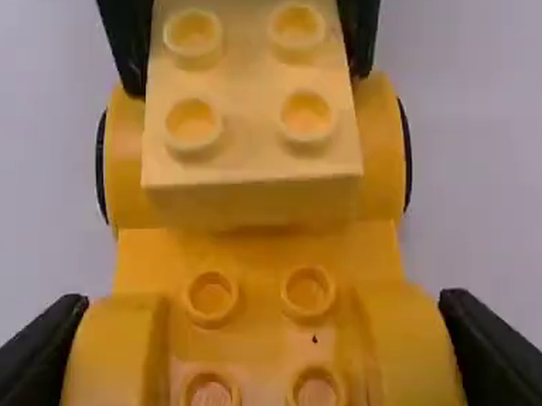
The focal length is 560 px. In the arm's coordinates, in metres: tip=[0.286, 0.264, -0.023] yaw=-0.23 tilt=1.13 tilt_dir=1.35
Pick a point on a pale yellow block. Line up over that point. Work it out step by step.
Pale yellow block: at (252, 95)
Where the gripper would land: (270, 325)
Gap right in the image ≈ -0.002 m
Gap up in the image ≈ 0.026 m
Image right, in the arm's axes = (cos(yaw), sin(yaw)) = (cos(-0.23), sin(-0.23)) = (0.974, -0.228)
Image up, in the arm's axes = (-sin(yaw), cos(yaw)) = (0.228, 0.974)
Move = gap right · image right + gap up · image up = -0.002 · (0.974, -0.228) + 0.026 · (0.228, 0.974) = (0.004, 0.026) m
New position = tip + move = (0.286, 0.264) + (0.004, 0.026) = (0.290, 0.290) m
Distance to move = √(0.004² + 0.026²) = 0.026 m
Already lined up (within 0.02 m)? 0.026 ≥ 0.02, so no
